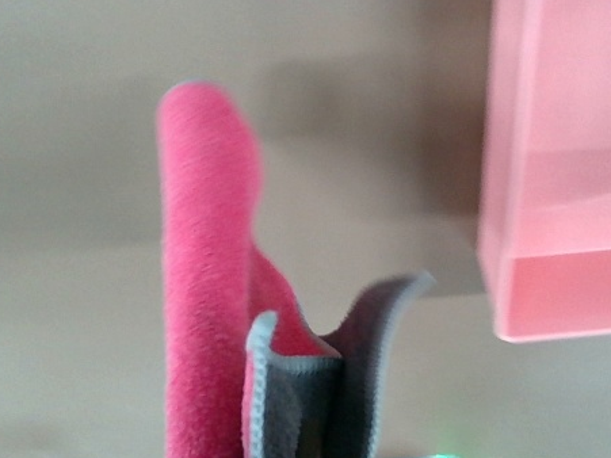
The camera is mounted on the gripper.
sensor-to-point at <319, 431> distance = 15.3 centimetres
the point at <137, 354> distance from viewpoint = 56.3 centimetres
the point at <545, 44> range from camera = 38.5 centimetres
